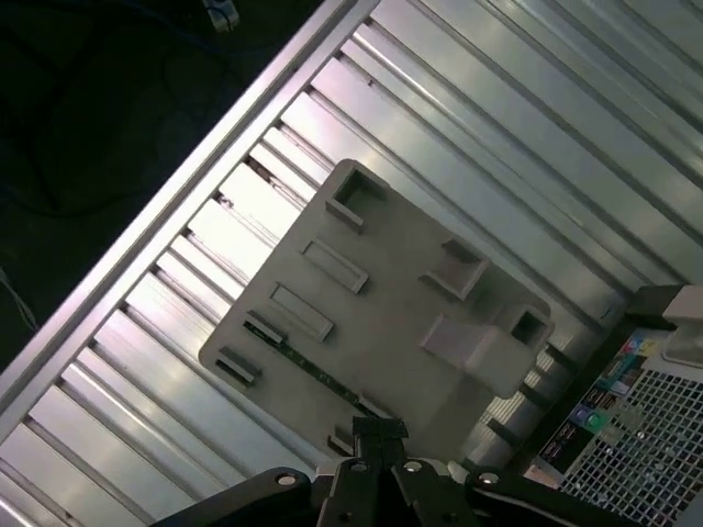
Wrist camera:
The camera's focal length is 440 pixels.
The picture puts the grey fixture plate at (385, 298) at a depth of 35.4 cm.
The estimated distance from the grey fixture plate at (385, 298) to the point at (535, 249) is 13.6 cm.
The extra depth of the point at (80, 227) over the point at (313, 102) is 78.2 cm.
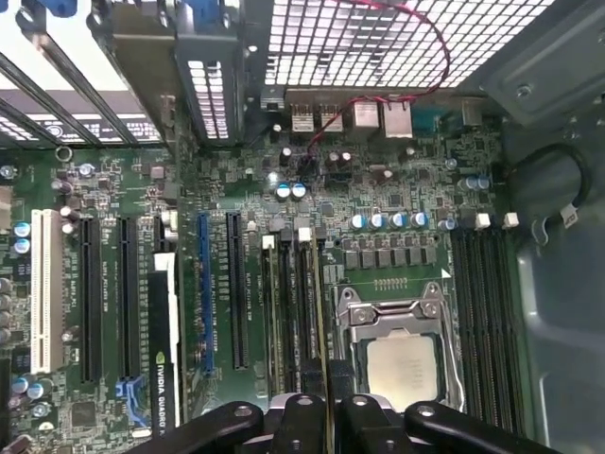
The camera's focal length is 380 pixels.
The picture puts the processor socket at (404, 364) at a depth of 22.5 cm.
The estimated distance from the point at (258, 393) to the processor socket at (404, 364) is 8.8 cm.
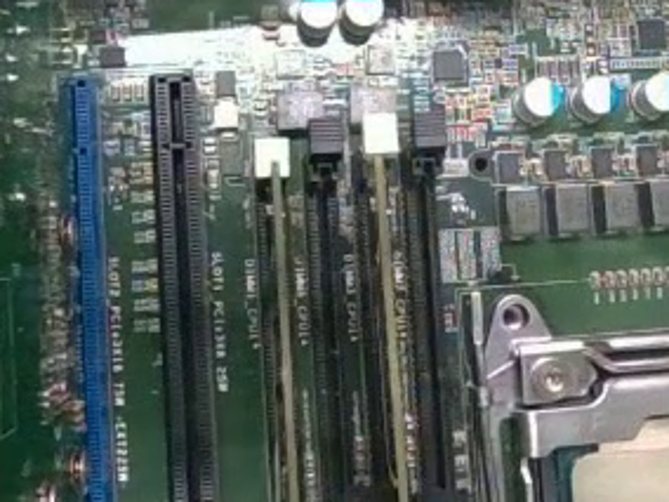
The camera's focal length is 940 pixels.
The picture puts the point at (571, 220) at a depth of 19.1 cm.
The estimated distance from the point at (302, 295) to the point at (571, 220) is 5.7 cm.
